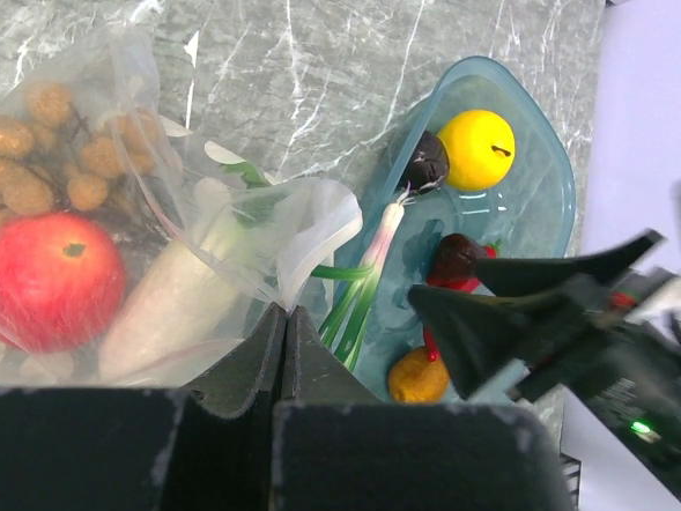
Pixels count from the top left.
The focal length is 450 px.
1. Which of the red apple or the yellow fruit @ (479, 142) could be slid left, as the camera sees it, without getting any closer to the other?
the red apple
2. A card covers exactly one half of the image, right or left. Which half must it be if the red apple is hidden?
left
3. Of the gripper's left or right sides in the wrist camera view, which one lacks the yellow fruit @ (479, 142)?
left
4. A robot reported the yellow fruit @ (479, 142) as the more distant object compared with the red apple. Was that report accurate?
yes
5. If the two objects were slid sideways until they lined up along the camera's line of sight, which would be blocked from view, the yellow fruit @ (479, 142) or the red apple?
the yellow fruit
